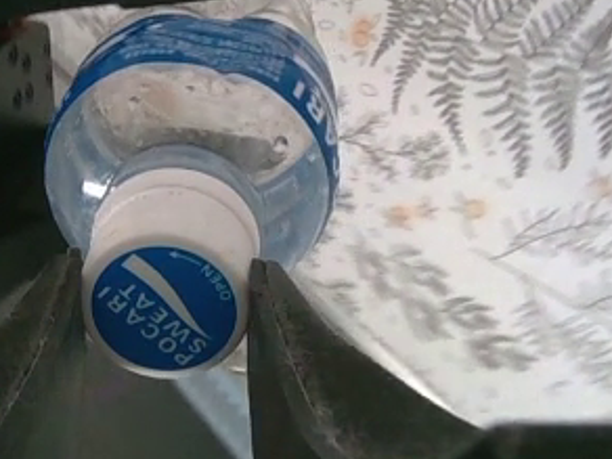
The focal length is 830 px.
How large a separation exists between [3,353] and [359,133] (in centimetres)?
35.7

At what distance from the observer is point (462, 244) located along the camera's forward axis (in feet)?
1.331

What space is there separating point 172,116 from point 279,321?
7.4cm

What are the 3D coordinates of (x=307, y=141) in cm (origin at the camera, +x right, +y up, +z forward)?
(0.0, 1.9, 17.7)

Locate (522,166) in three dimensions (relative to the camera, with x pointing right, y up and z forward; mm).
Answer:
(95, 29, 383)

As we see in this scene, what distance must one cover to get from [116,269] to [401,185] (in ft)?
0.991

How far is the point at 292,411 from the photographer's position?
0.084 metres

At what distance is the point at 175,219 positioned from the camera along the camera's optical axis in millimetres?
137

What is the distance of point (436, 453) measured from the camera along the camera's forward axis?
35mm

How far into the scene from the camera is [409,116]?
417mm

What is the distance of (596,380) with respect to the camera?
14.64 inches

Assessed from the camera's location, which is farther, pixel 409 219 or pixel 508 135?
pixel 409 219

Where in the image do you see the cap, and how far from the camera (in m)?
(162, 321), 0.136 m

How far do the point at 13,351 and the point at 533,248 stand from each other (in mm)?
320

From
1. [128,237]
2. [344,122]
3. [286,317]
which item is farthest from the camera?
[344,122]

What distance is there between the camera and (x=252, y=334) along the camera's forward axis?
0.343 feet

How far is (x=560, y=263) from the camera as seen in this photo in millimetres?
376

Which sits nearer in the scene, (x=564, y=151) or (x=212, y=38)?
(x=212, y=38)
